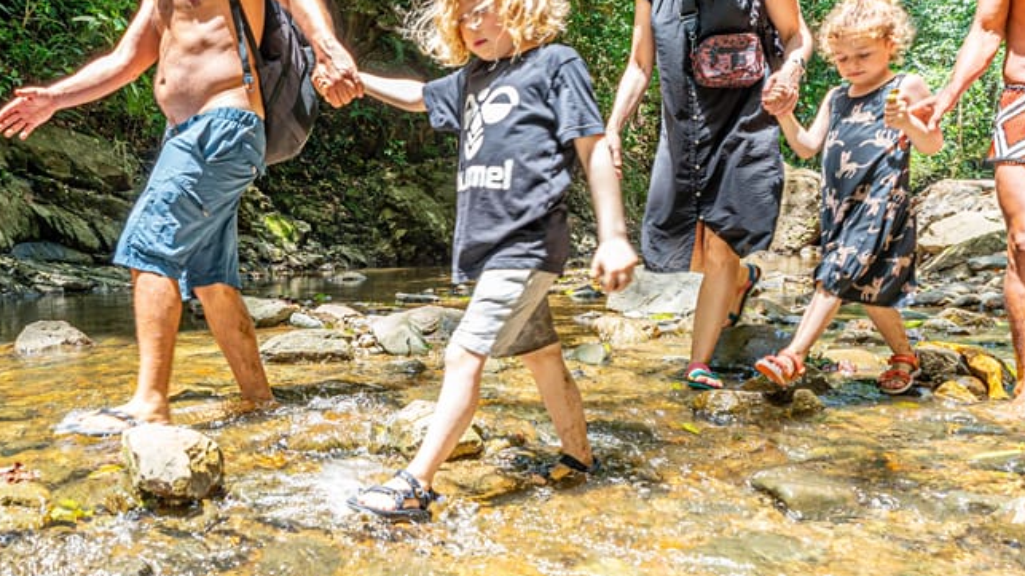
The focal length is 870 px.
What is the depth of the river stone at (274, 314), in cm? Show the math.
Edge pixels: (244, 303), (298, 307)
Actual size ≈ 32.3 cm
Size in pixels = √((298 − 244)² + (307 − 303)²) = 54 px
Distance from the camera = focal length × actual size ÷ size in pixels = 870 × 32.3 ÷ 54 = 520.4 cm
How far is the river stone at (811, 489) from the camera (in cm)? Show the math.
Edge pixels: (752, 475), (857, 511)
Actual size ≈ 26.9 cm
Size in pixels = √((857 − 752)² + (511 − 475)²) = 111 px
Distance from the camera = focal length × actual size ÷ size in pixels = 870 × 26.9 ÷ 111 = 210.8 cm
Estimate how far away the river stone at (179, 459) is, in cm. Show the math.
Edge pixels: (124, 462), (223, 462)
Actual size ≈ 23.1 cm
Size in pixels = 223 − 124 = 99 px
Distance from the camera = focal length × actual size ÷ size in pixels = 870 × 23.1 ÷ 99 = 203.0 cm
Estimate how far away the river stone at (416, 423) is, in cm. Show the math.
Edge pixels: (371, 437), (483, 439)
Actual size ≈ 32.6 cm
Size in pixels = √((483 − 371)² + (439 − 437)²) = 112 px
Distance from the camera = focal length × actual size ÷ size in pixels = 870 × 32.6 ÷ 112 = 253.2 cm
